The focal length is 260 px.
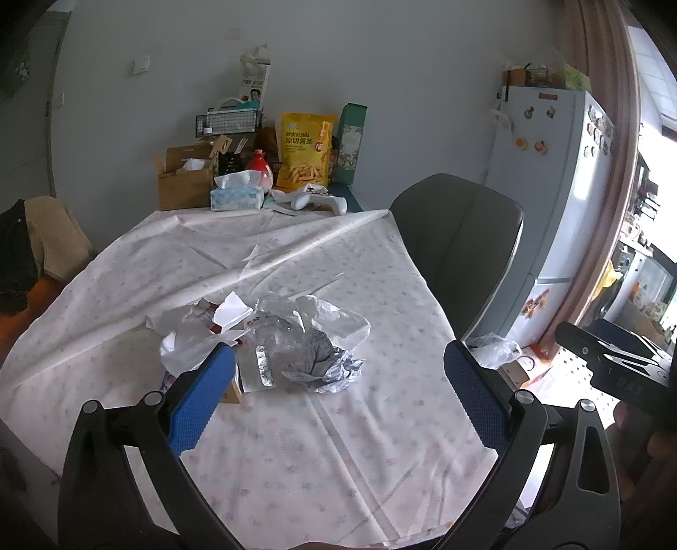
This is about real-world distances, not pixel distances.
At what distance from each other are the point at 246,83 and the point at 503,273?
1.107 m

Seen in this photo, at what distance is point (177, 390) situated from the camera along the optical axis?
0.226 ft

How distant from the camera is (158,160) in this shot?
57.6 centimetres

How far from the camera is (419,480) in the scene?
6.67 inches

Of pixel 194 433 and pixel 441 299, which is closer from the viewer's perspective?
pixel 194 433

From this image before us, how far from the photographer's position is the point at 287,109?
0.937 metres

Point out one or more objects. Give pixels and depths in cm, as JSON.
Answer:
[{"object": "table", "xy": [339, 444], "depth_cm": 20.1}, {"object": "trash", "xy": [262, 339], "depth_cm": 28.1}]

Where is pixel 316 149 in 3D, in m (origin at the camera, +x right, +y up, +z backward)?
(-0.075, 0.432, -0.849)

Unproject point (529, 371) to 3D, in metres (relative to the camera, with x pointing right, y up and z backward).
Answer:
(1.000, -0.523, -1.013)

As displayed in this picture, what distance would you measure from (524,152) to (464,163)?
0.333m

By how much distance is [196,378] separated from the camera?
3.03 inches

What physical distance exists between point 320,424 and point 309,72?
3.883ft

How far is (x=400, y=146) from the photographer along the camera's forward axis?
3.541 ft

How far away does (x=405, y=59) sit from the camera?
0.856 meters

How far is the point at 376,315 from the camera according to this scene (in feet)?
1.213

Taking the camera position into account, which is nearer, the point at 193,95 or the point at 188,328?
the point at 188,328

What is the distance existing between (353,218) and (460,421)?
504mm

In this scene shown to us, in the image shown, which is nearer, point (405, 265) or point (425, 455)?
point (425, 455)
